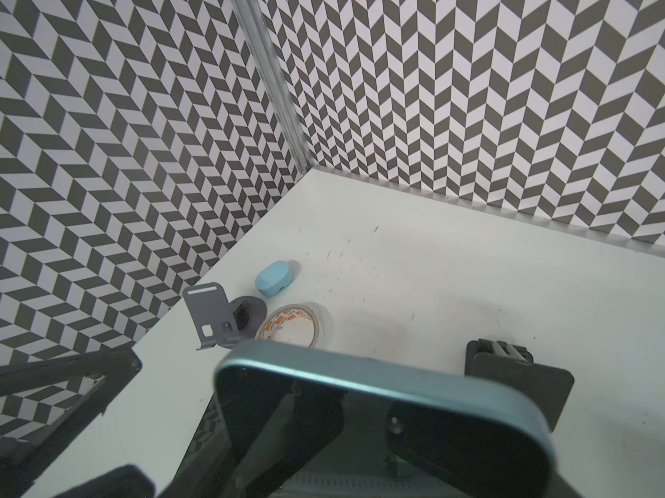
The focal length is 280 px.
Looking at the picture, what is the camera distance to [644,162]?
297 mm

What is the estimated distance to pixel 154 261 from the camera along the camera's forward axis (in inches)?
20.07

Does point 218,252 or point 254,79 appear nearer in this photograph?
point 254,79

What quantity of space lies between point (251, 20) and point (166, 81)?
0.173m

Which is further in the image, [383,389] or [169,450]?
[169,450]

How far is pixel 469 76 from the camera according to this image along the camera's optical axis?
354 mm

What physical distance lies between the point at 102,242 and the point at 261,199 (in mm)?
290

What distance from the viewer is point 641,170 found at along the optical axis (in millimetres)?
303

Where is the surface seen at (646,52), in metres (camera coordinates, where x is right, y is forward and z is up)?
(0.301, 0.249, 0.179)

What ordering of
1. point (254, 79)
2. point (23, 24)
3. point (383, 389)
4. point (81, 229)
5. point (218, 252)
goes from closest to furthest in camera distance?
point (383, 389)
point (23, 24)
point (81, 229)
point (254, 79)
point (218, 252)

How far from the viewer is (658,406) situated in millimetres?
236

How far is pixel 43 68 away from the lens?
0.358 m

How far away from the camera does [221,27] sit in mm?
479

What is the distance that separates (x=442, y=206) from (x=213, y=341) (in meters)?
0.404

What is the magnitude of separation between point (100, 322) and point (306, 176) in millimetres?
444

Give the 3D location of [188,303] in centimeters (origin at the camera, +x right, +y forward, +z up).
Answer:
(-18.3, 37.1, -6.7)

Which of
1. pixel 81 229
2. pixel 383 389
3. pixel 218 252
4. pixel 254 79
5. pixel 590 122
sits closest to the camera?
pixel 383 389

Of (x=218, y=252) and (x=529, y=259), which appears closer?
(x=529, y=259)

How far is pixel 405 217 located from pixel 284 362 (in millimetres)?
443

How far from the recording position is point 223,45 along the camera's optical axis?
1.602 feet

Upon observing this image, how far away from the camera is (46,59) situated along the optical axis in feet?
1.176

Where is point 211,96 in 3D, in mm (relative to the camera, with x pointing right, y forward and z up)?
(-200, 499, 240)

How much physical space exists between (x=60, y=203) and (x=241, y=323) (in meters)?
0.278
